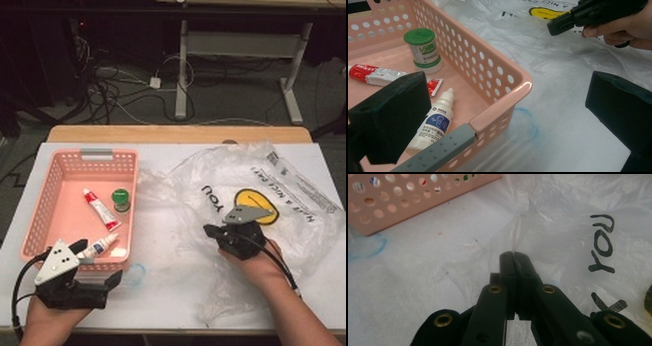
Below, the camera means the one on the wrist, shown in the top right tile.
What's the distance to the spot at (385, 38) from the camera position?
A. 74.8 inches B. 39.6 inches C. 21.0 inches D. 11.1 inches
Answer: D
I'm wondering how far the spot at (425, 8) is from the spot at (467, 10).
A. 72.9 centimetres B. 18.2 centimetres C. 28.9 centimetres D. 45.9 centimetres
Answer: B
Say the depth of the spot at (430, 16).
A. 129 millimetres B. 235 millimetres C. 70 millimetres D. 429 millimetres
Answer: B
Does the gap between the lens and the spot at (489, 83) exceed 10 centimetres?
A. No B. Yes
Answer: B
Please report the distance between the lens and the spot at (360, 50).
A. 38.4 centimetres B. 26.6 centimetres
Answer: B
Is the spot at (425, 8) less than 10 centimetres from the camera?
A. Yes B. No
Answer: B
